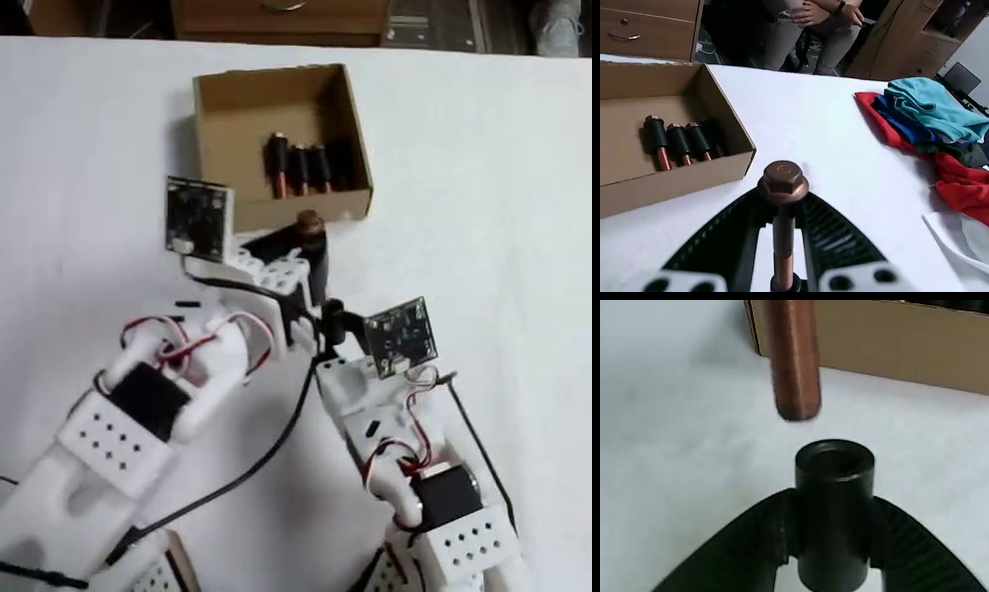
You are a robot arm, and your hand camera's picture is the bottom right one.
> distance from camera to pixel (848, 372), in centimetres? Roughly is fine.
27 cm.
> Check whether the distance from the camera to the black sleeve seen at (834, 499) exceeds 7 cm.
Yes.
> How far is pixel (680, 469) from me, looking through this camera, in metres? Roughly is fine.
0.24 m.
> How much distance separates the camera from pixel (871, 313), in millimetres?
230 mm.
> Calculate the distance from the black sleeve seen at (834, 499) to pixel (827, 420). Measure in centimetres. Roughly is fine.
13 cm.
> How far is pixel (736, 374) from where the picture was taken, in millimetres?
274 mm.
